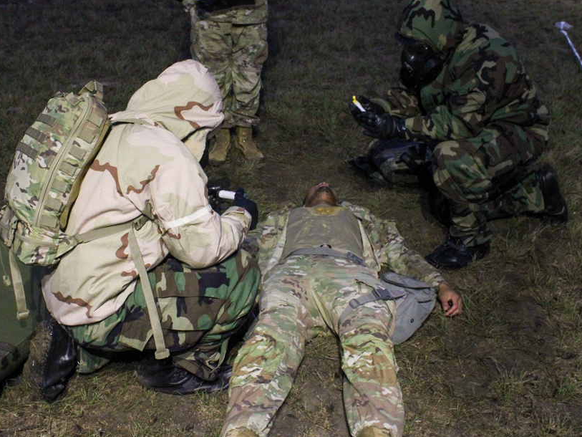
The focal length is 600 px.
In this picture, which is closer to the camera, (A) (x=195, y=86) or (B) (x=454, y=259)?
(A) (x=195, y=86)

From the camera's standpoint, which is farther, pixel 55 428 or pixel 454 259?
pixel 454 259

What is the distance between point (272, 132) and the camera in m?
5.79

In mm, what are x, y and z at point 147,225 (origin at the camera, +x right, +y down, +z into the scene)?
(-635, 30, 2655)

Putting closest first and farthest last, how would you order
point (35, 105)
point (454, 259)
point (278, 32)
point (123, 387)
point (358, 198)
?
point (123, 387) < point (454, 259) < point (358, 198) < point (35, 105) < point (278, 32)

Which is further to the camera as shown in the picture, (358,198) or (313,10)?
(313,10)

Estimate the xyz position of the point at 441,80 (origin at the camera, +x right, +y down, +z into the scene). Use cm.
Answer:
(108, -99, 432)

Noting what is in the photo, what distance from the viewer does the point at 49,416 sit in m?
2.93

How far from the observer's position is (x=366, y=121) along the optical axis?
4171 mm

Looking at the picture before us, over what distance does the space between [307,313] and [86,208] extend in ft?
4.56

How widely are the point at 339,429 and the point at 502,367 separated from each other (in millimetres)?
1010

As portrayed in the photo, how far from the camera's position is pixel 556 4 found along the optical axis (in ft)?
34.5

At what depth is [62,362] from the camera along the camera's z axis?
9.73 ft

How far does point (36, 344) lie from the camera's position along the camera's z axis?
2874 millimetres

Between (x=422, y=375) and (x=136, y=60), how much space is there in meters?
5.84

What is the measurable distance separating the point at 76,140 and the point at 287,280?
1.49 m

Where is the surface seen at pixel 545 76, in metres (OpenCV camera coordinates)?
(3.09, -1.72, 7.26)

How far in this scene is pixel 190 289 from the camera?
281cm

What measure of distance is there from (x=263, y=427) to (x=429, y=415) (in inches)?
34.5

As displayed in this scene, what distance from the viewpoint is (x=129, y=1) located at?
10.6 metres

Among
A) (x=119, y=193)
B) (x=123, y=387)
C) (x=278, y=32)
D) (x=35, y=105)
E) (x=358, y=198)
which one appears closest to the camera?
(x=119, y=193)

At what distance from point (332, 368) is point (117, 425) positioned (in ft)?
3.75

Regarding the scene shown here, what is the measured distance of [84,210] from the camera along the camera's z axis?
2502 mm
